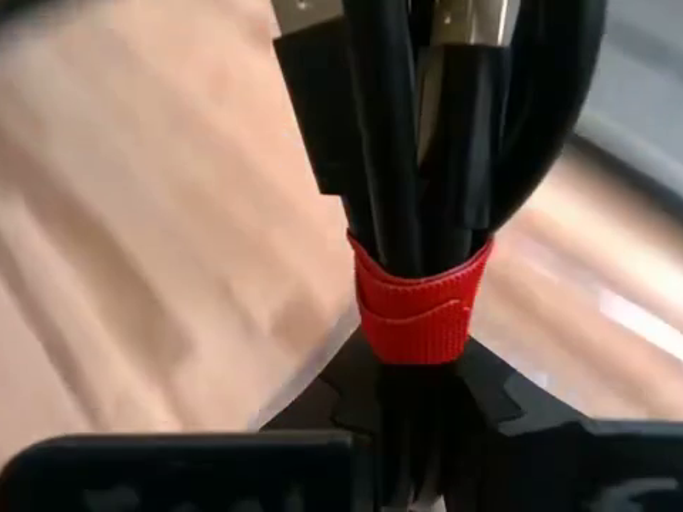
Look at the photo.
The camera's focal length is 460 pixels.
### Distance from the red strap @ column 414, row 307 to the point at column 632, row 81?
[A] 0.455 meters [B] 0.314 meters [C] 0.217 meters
[A]

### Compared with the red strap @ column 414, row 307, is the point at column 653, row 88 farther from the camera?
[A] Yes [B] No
[A]

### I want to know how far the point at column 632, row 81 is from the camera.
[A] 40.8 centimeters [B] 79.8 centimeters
[A]

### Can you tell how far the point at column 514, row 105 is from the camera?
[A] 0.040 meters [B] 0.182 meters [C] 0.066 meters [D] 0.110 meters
[C]

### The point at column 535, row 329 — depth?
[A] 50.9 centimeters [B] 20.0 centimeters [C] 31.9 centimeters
[C]

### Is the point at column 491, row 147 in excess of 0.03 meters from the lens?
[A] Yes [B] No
[A]

